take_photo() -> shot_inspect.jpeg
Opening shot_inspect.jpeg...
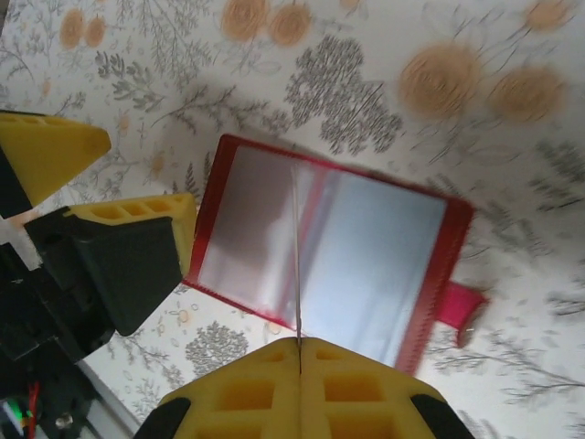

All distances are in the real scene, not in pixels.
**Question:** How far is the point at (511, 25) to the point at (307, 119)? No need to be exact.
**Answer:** The distance is about 115 mm.

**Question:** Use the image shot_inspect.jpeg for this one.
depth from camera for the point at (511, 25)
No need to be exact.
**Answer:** 173 mm, roughly.

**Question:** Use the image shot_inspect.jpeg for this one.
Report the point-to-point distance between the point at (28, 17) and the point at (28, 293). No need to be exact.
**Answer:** Estimated: 407 mm.

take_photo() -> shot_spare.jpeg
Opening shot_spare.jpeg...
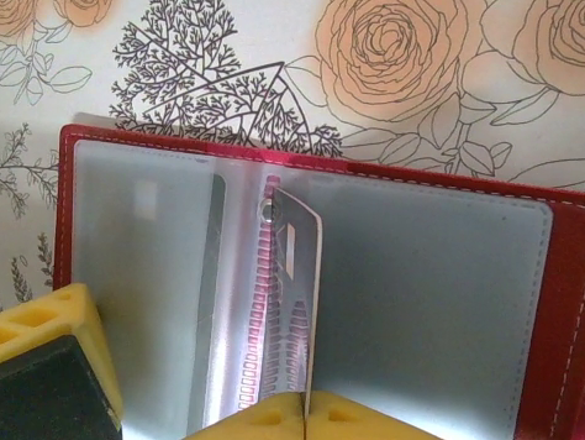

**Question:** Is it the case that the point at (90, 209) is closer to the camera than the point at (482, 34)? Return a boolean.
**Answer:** false

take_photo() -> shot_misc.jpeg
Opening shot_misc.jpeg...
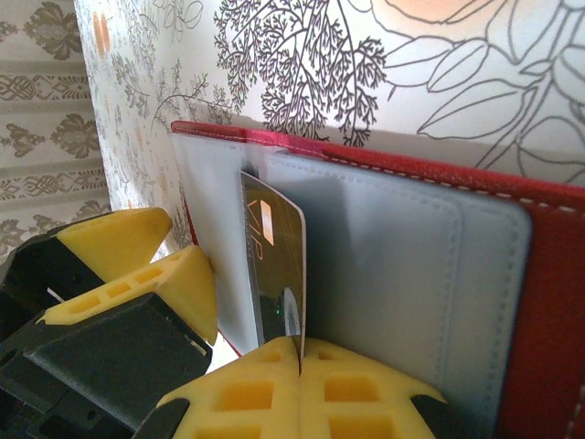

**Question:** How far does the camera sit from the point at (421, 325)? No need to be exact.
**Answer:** About 67 mm from the camera.

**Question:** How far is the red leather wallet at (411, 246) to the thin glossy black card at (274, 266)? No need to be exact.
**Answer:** About 48 mm apart.

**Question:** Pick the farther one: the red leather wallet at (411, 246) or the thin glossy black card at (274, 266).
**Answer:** I think the thin glossy black card.

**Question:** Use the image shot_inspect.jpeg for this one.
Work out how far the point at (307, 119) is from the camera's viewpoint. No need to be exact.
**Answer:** Estimated at 224 mm.

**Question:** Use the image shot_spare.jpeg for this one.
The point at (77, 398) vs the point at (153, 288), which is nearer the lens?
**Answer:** I'd say the point at (77, 398).

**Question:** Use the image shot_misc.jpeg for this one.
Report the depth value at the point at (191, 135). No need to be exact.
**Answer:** The depth is 154 mm.

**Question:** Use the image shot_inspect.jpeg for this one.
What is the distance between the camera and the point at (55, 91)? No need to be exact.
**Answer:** Somewhere near 362 mm.

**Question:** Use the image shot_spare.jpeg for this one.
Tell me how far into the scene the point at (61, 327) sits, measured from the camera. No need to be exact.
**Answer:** I'd estimate 115 mm.

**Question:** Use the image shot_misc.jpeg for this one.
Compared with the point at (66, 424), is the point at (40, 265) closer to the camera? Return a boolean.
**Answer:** false

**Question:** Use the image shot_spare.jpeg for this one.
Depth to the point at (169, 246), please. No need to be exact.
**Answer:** About 143 mm from the camera.

